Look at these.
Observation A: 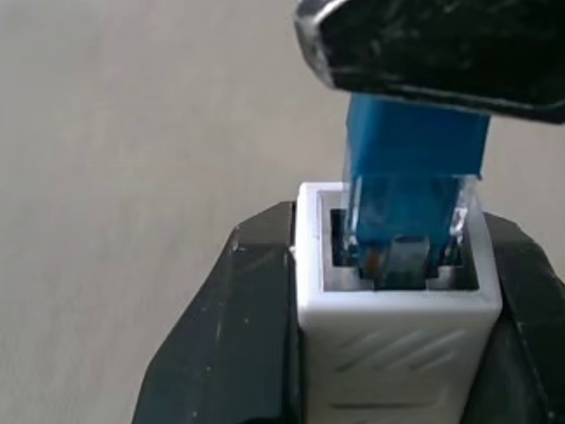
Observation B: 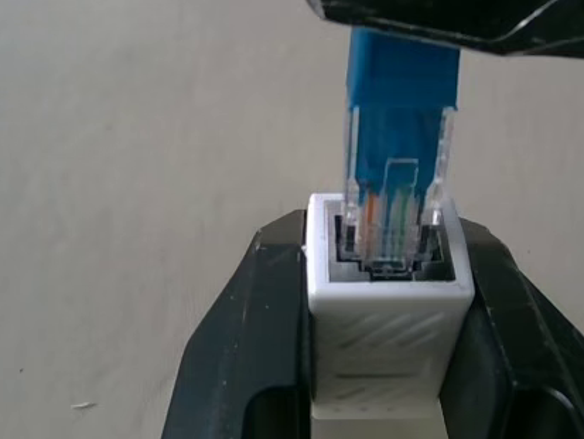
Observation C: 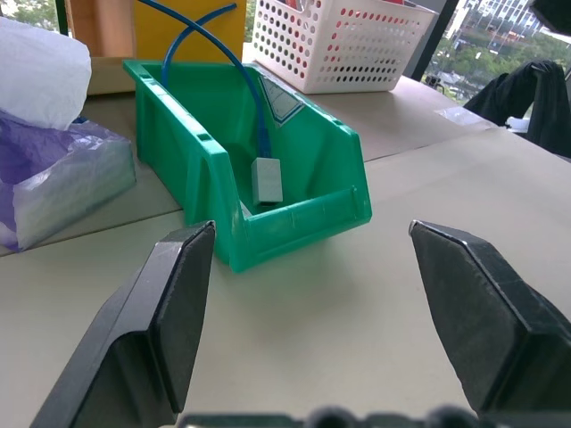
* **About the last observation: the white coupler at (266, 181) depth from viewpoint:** 10.9 inches
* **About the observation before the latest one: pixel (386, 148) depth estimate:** 2.6 inches
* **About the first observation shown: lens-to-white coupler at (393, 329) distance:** 2.8 inches
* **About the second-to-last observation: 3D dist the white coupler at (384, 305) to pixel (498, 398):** 0.7 inches
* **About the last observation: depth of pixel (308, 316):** 8.8 inches
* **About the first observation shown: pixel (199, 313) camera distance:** 2.8 inches
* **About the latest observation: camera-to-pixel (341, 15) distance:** 18.0 inches
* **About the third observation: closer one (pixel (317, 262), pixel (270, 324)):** Pixel (270, 324)
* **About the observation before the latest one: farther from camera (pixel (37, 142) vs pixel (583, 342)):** Pixel (37, 142)
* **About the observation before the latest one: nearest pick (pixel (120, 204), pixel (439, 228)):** Pixel (439, 228)
